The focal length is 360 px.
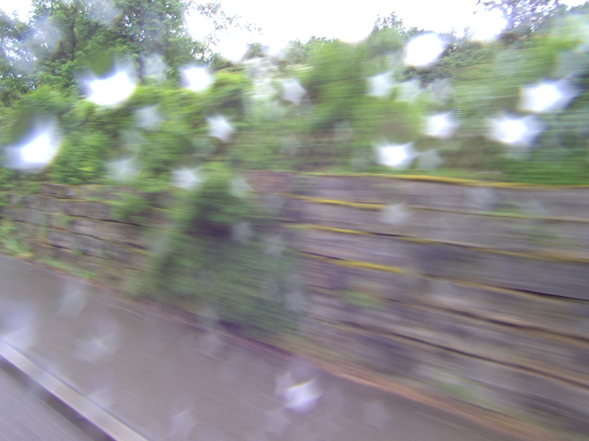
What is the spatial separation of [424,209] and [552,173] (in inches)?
50.0

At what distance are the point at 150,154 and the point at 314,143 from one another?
3456mm

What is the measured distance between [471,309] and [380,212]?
1.39 meters

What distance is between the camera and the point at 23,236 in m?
8.92

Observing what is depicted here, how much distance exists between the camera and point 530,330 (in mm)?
3393

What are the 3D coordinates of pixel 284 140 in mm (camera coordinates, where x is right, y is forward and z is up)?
(-163, 6131, 1283)

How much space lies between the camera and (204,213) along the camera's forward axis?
5.14 meters

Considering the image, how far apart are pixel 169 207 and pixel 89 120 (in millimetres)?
5506

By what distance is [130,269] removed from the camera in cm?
622

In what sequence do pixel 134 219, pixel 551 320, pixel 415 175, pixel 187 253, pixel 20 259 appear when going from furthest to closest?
pixel 20 259, pixel 134 219, pixel 187 253, pixel 415 175, pixel 551 320

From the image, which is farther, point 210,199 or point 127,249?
point 127,249

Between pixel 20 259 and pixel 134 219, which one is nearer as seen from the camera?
pixel 134 219

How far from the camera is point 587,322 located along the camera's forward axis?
315cm

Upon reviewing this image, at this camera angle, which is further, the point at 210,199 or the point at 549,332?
the point at 210,199

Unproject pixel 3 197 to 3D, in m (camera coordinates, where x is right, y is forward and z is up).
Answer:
(-8.23, 10.11, 0.63)

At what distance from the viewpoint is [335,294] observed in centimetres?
443

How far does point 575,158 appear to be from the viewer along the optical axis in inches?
149

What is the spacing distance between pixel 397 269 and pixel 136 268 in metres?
4.38

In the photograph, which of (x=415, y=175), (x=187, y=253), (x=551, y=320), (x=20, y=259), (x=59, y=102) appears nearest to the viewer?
(x=551, y=320)

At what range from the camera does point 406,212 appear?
13.9 feet

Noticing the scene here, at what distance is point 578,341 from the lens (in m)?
3.20

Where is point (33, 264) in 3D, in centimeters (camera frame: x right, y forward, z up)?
(-562, 767, -92)

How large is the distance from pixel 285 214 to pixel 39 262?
6.28 m
